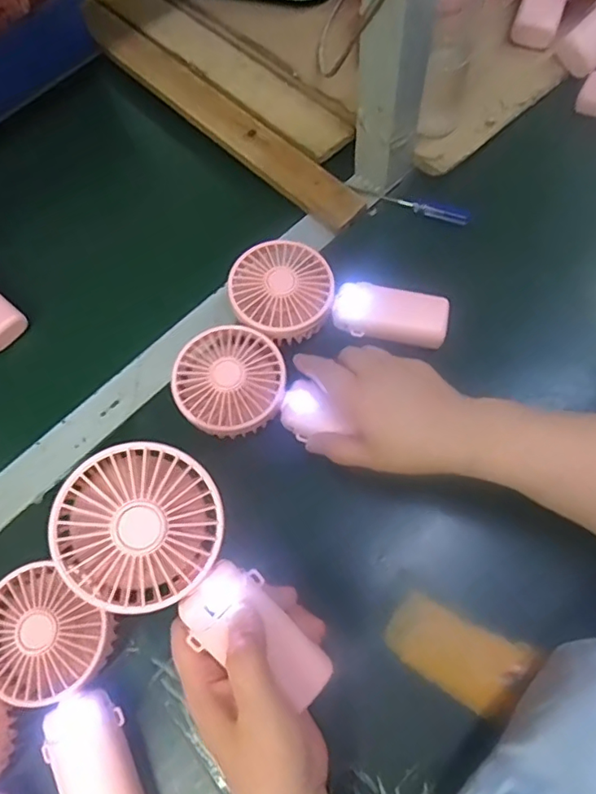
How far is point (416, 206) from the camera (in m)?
0.519
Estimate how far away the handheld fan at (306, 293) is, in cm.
46.4
